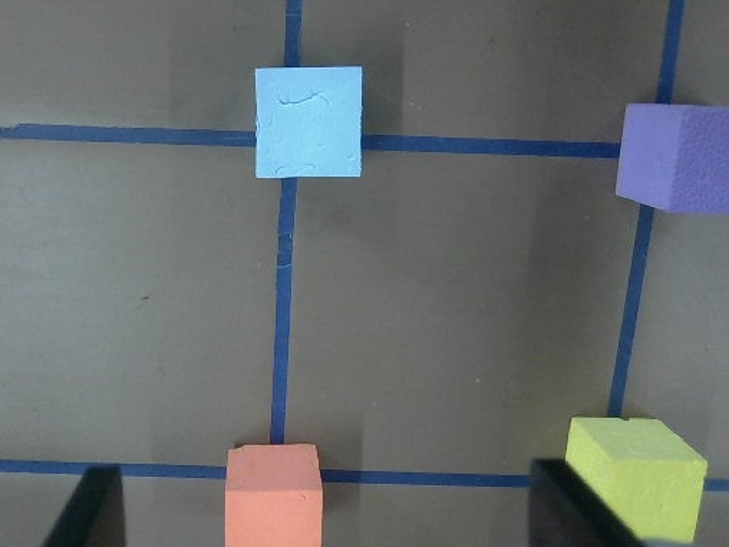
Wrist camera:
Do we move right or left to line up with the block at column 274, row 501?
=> Left!
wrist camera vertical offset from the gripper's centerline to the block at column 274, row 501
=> Roughly 138 mm down.
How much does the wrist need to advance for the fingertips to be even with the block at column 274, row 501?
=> Close to 249 mm.
